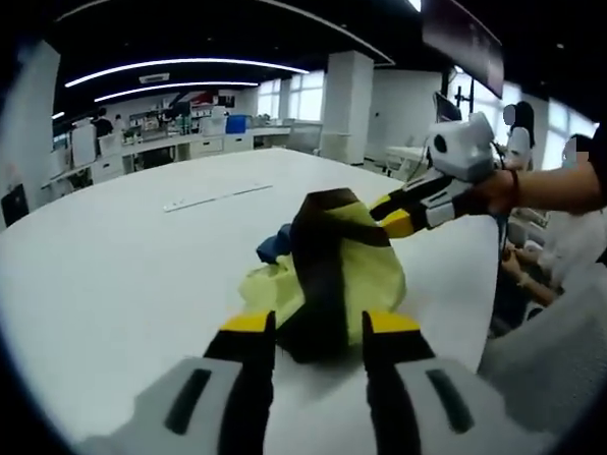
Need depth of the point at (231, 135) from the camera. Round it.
~7 feet
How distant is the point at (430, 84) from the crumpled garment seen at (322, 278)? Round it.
~16 feet
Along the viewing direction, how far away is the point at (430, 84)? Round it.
~10 feet
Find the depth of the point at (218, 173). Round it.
~2 feet
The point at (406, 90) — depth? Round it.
~12 feet
